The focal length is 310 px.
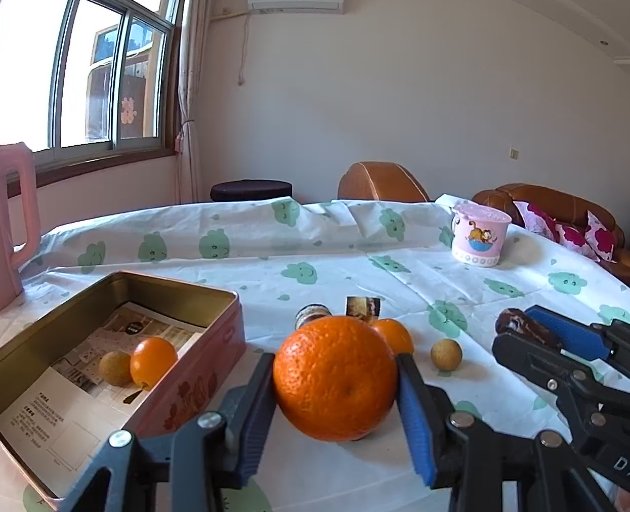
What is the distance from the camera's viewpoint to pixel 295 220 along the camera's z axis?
1.550 ft

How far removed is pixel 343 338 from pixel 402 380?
1.01 inches

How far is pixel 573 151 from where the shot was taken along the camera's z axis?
2.286m

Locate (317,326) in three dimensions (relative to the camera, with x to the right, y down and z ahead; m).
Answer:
(0.001, 0.025, 0.107)

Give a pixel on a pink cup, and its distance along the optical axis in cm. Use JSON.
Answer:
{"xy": [478, 235], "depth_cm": 43.3}

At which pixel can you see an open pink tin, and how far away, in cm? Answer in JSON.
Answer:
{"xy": [224, 336], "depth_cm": 20.5}

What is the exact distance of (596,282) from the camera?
311mm

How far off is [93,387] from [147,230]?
0.274 meters

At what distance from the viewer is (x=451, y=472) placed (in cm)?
5.5

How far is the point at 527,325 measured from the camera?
126mm

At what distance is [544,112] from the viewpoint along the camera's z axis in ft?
7.175

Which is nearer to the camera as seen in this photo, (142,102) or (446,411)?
(446,411)

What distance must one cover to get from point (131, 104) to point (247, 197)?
1100mm

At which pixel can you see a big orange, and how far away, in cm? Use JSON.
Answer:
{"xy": [335, 376], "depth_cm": 9.2}

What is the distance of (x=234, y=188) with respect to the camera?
2.093 m

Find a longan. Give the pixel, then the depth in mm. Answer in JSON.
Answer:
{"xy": [114, 367], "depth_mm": 175}

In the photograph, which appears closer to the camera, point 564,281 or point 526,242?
point 564,281

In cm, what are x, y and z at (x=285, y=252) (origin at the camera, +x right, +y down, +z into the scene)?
(-4.2, -0.6, 44.3)

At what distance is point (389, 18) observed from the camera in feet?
6.648

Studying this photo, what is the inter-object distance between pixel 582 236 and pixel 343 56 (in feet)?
8.546

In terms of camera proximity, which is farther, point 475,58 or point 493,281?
point 475,58
